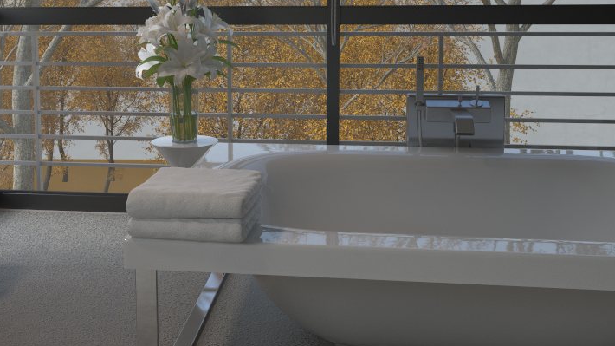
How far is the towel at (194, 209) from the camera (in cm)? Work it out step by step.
Edge pixels: (126, 204), (261, 209)
Physical span ≈ 37.4 cm
Span in pixels = √((261 − 126)² + (209 − 204)²) = 135 px
Focal length ≈ 770 px
Distance from the camera = focal length × physical span / span in pixels = 770 × 37.4 / 135 = 213.3 cm
